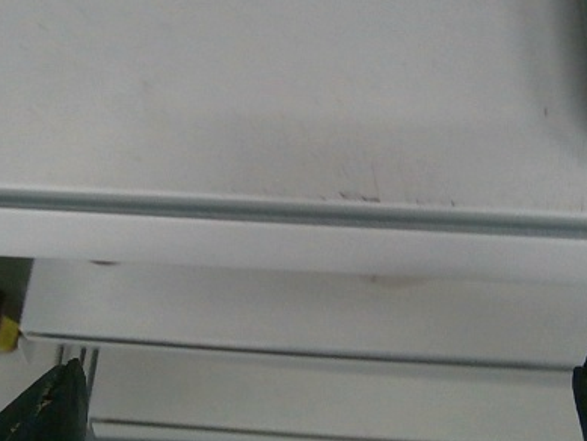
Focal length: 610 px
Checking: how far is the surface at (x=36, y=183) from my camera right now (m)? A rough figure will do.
About 0.22 m from the camera.
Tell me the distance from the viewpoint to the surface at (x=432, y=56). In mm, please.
Depth: 242 mm.
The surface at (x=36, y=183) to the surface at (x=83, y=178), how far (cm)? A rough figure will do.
About 2 cm apart.
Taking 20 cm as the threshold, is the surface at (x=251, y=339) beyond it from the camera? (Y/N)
Y
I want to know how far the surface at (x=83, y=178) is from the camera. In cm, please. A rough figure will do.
Estimated at 22 cm.
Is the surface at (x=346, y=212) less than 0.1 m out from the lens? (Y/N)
N
